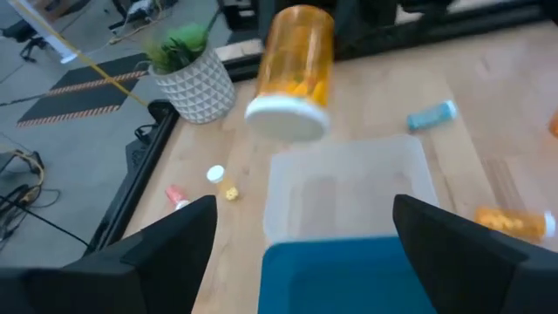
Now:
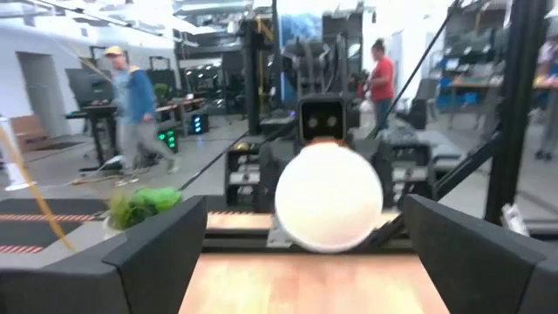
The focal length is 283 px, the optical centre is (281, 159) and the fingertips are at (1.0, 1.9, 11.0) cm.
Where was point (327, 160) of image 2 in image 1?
out of view
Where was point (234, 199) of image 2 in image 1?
[237, 22]
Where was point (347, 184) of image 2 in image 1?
out of view
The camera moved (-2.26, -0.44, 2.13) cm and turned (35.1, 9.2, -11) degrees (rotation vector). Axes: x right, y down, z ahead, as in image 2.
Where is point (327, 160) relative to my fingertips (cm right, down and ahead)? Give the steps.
In image 1: out of view, so can't triangulate
Depth ≈ 11.5 cm
Right of the camera = (x − centre x) × depth ÷ focal length = (327 − 281) × 11.5 ÷ 283 = 1.9 cm
Down from the camera = (y − centre y) × depth ÷ focal length = (160 − 159) × 11.5 ÷ 283 = 0.0 cm
From the fingertips = (right, down, depth) − fingertips = (1.9, 0.0, 11.5) − (1.0, 1.9, 11.0) = (0.9, -1.9, 0.5) cm
Would closing now pinch that exact spot? maybe
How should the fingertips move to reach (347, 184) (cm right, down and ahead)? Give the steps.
In image 1: out of view, so can't triangulate
Depth ≈ 11.3 cm
Right of the camera = (x − centre x) × depth ÷ focal length = (347 − 281) × 11.3 ÷ 283 = 2.6 cm
Down from the camera = (y − centre y) × depth ÷ focal length = (184 − 159) × 11.3 ÷ 283 = 1.0 cm
From the fingertips = (right, down, depth) − fingertips = (2.6, 1.0, 11.3) − (1.0, 1.9, 11.0) = (1.6, -0.9, 0.3) cm
Would closing now pinch that exact spot? maybe
